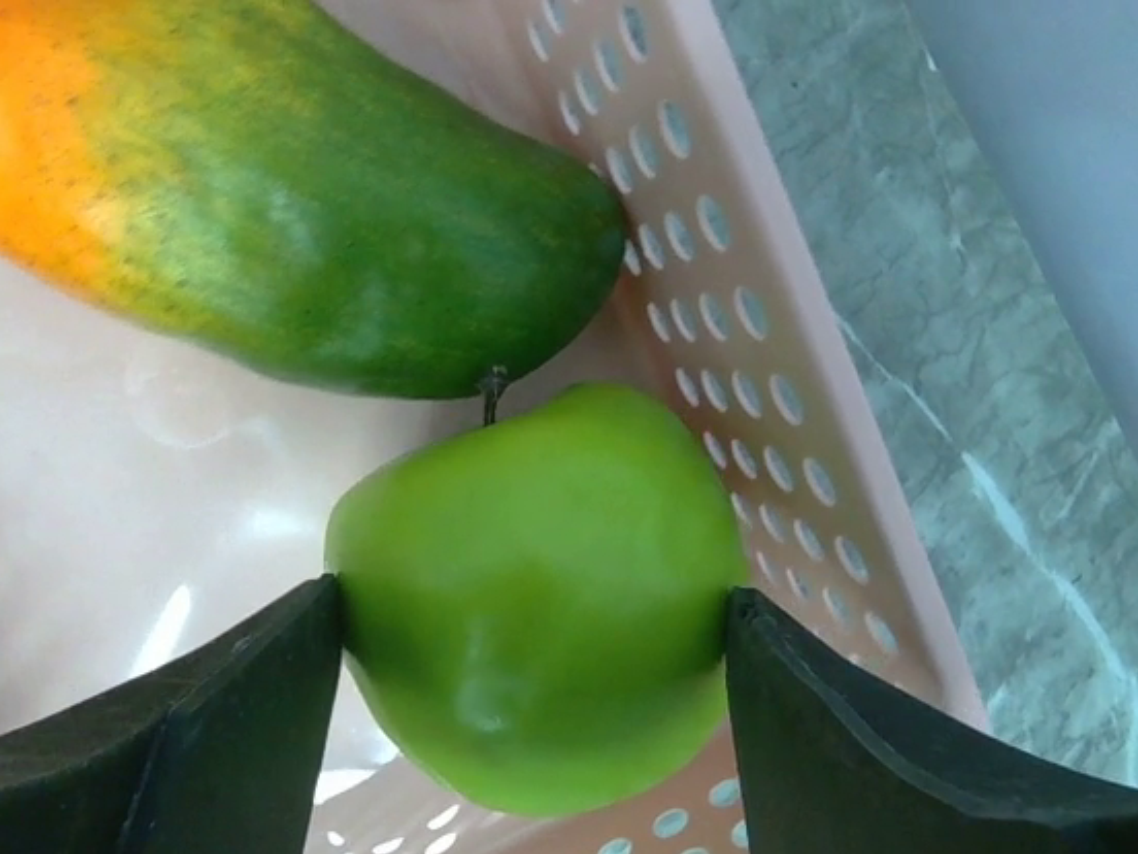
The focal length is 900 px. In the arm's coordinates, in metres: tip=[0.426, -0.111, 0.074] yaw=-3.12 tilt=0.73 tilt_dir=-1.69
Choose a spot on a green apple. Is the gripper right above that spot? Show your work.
Green apple: at (541, 537)
Spot straight below the gripper: (530, 603)
Offset right in the picture ≈ 0.000 m
Offset up in the picture ≈ 0.014 m
Picture right, in the arm's axes = (cos(yaw), sin(yaw)) = (cos(-3.12), sin(-3.12)) = (-1.000, -0.022)
Picture up, in the arm's axes = (-sin(yaw), cos(yaw)) = (0.022, -1.000)
Move = offset right × picture right + offset up × picture up = 0.000 × (-1.000, -0.022) + 0.014 × (0.022, -1.000) = (0.000, -0.014) m
Goal = tip + move = (0.426, -0.111) + (0.000, -0.014) = (0.426, -0.125) m
Distance to move = √(0.000² + (-0.014)²) = 0.014 m
Lined up (within 0.02 m)? 0.014 < 0.02, so yes
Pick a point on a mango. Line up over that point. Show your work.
Mango: at (271, 196)
Spot straight below the gripper: (530, 603)
Offset right in the picture ≈ -0.040 m
Offset up in the picture ≈ 0.065 m
Picture right, in the arm's axes = (cos(yaw), sin(yaw)) = (cos(-3.12), sin(-3.12)) = (-1.000, -0.022)
Picture up, in the arm's axes = (-sin(yaw), cos(yaw)) = (0.022, -1.000)
Move = offset right × picture right + offset up × picture up = -0.040 × (-1.000, -0.022) + 0.065 × (0.022, -1.000) = (0.041, -0.064) m
Goal = tip + move = (0.426, -0.111) + (0.041, -0.064) = (0.467, -0.175) m
Distance to move = √(0.041² + (-0.064)²) = 0.076 m
Lined up before moving (within 0.02 m)? 0.076 ≥ 0.02, so no
